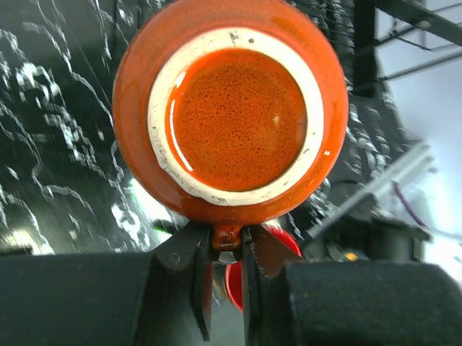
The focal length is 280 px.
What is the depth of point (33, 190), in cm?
32.2
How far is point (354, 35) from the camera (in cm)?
51.2
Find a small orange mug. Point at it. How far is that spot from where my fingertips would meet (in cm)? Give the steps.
Where the fingertips would meet: at (228, 212), depth ≈ 14.9 cm
Small orange mug: at (231, 108), depth ≈ 8.3 cm
Ahead = object depth − fingertip depth = 8.3 − 14.9 = -6.6 cm
Right of the fingertips ≈ 0.2 cm
Down from the fingertips ≈ -3.9 cm
Straight-line distance = √(ahead² + right² + down²) = √((-6.6)² + 0.2² + (-3.9)²) = 7.7 cm
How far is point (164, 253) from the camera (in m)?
0.082
